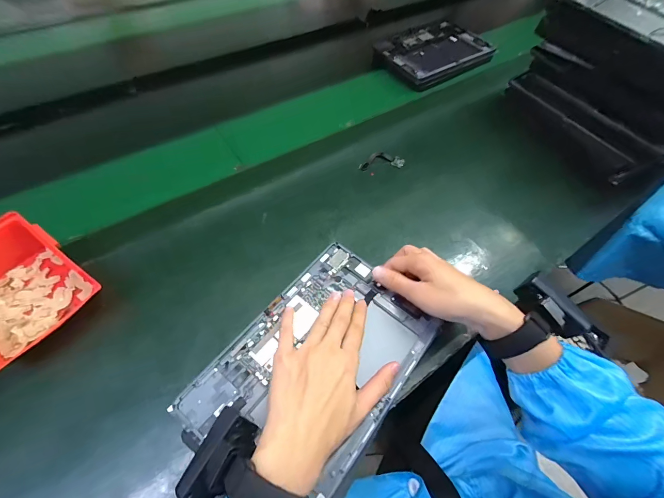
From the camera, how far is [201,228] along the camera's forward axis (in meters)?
0.462

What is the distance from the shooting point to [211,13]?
1177 millimetres

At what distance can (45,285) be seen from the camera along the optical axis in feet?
1.260

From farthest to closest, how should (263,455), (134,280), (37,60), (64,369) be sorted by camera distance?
(37,60), (134,280), (64,369), (263,455)

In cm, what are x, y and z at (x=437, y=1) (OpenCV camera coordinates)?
(44.3, -104.5, 136.2)

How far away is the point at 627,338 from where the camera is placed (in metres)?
0.944

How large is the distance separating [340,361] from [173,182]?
0.537 metres

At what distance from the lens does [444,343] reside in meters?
0.397

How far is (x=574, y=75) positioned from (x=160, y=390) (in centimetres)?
75.0

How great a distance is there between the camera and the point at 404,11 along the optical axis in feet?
4.592

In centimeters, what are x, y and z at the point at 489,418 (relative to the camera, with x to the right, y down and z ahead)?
(24.3, 26.1, 49.9)

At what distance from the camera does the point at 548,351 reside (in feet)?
1.045

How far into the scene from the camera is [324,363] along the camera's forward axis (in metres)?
0.296

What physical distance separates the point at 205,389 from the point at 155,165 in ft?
1.600

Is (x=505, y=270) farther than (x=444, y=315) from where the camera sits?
Yes

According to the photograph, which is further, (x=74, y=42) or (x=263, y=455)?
(x=74, y=42)

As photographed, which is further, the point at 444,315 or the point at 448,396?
the point at 448,396

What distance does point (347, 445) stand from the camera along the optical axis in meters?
0.310

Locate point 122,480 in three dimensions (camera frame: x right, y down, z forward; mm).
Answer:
(-200, 220, 308)

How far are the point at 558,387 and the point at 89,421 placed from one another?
0.465m

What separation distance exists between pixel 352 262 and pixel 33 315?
1.226 ft

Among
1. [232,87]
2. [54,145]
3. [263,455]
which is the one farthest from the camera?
[232,87]

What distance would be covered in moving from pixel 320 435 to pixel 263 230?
28.1 centimetres
